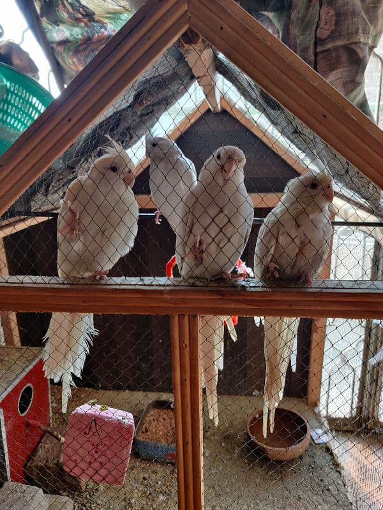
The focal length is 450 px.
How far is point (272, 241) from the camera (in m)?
0.639
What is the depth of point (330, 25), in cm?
68.0
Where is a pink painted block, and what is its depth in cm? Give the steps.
Location: (98, 444)
Edge pixels: (96, 481), (100, 405)
Size in pixels = sqrt((100 - 96)**2 + (481 - 405)**2) = 76 px
True size ~ 12.0 cm
Distance = focal length * true size / size in pixels = 450 * 12.0 / 76 = 71.1 cm
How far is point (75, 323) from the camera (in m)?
0.654
